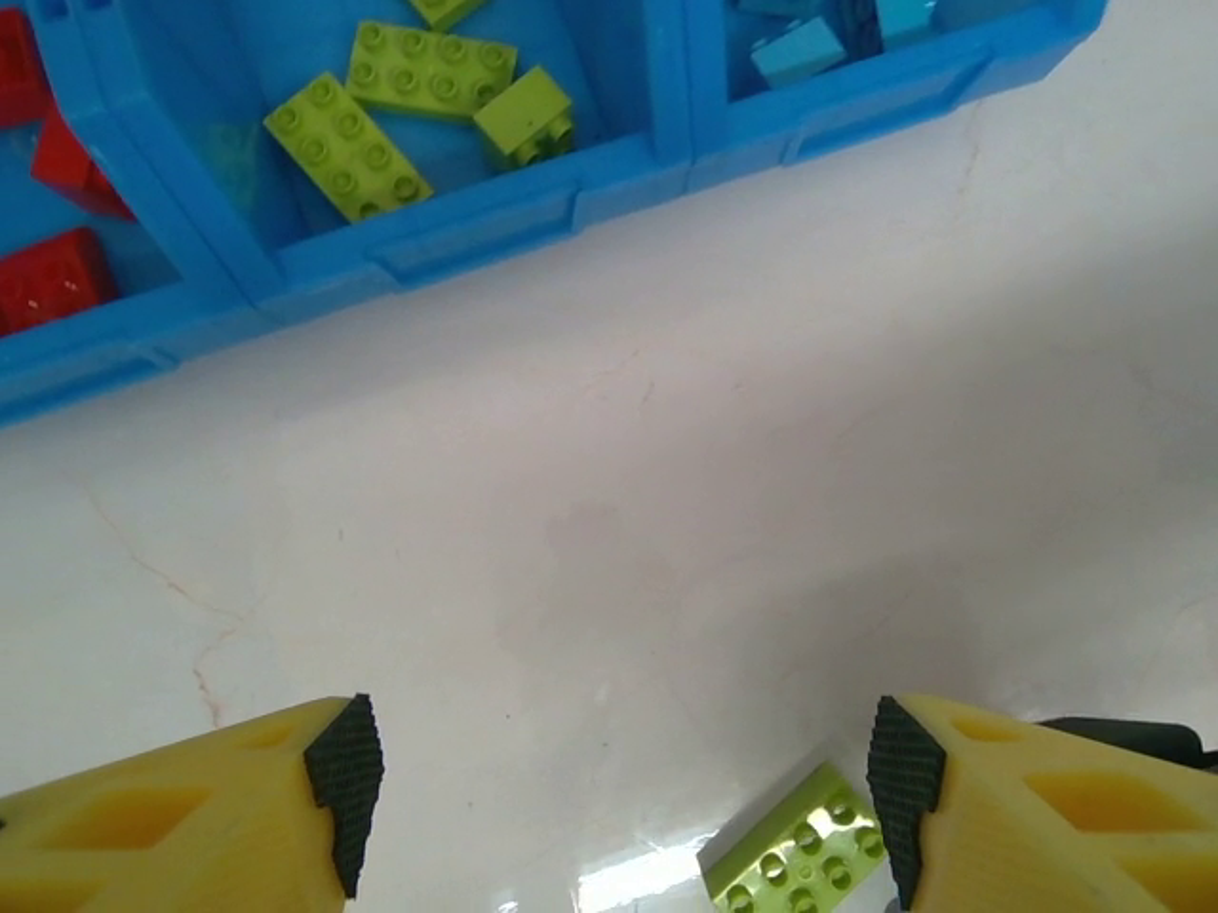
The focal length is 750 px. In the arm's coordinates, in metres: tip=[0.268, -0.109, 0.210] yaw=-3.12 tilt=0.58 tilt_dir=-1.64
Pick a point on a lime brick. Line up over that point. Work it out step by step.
Lime brick: at (332, 137)
Going straight down, the gripper lands at: (592, 613)
Gap right in the image ≈ -0.096 m
Gap up in the image ≈ 0.178 m
Image right, in the arm's axes = (cos(yaw), sin(yaw)) = (cos(-3.12), sin(-3.12)) = (-1.000, -0.022)
Image up, in the arm's axes = (-sin(yaw), cos(yaw)) = (0.022, -1.000)
Move = gap right * image right + gap up * image up = -0.096 * (-1.000, -0.022) + 0.178 * (0.022, -1.000) = (0.100, -0.176) m
Target = tip + move = (0.268, -0.109) + (0.100, -0.176) = (0.368, -0.285) m
Distance to move = sqrt(0.100^2 + (-0.176)^2) = 0.202 m
Lined up before the move (within 0.02 m)? 0.202 >= 0.02, so no
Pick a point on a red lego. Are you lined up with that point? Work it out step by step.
Red lego: at (52, 280)
Going straight down, the gripper lands at: (592, 613)
Gap right in the image ≈ -0.194 m
Gap up in the image ≈ 0.122 m
Image right, in the arm's axes = (cos(yaw), sin(yaw)) = (cos(-3.12), sin(-3.12)) = (-1.000, -0.022)
Image up, in the arm's axes = (-sin(yaw), cos(yaw)) = (0.022, -1.000)
Move = gap right * image right + gap up * image up = -0.194 * (-1.000, -0.022) + 0.122 * (0.022, -1.000) = (0.197, -0.118) m
Target = tip + move = (0.268, -0.109) + (0.197, -0.118) = (0.465, -0.227) m
Distance to move = sqrt(0.197^2 + (-0.118)^2) = 0.230 m
Lined up (within 0.02 m)? 0.230 >= 0.02, so no
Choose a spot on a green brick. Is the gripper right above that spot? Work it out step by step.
Green brick: at (408, 71)
Going straight down, the gripper lands at: (592, 613)
Gap right in the image ≈ -0.071 m
Gap up in the image ≈ 0.209 m
Image right, in the arm's axes = (cos(yaw), sin(yaw)) = (cos(-3.12), sin(-3.12)) = (-1.000, -0.022)
Image up, in the arm's axes = (-sin(yaw), cos(yaw)) = (0.022, -1.000)
Move = gap right * image right + gap up * image up = -0.071 * (-1.000, -0.022) + 0.209 * (0.022, -1.000) = (0.076, -0.207) m
Target = tip + move = (0.268, -0.109) + (0.076, -0.207) = (0.344, -0.316) m
Distance to move = sqrt(0.076^2 + (-0.207)^2) = 0.221 m
Lined up (within 0.02 m)? 0.221 >= 0.02, so no
